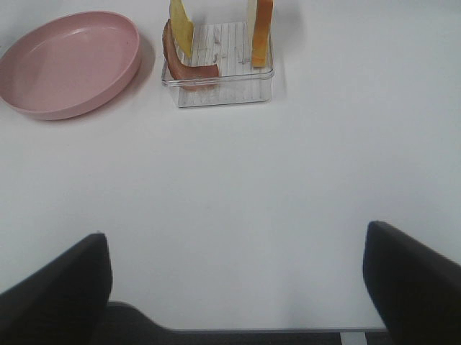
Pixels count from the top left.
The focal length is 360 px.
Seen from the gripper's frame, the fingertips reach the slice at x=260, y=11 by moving 4.1 centimeters right, 8.4 centimeters up and 34.8 centimeters forward.
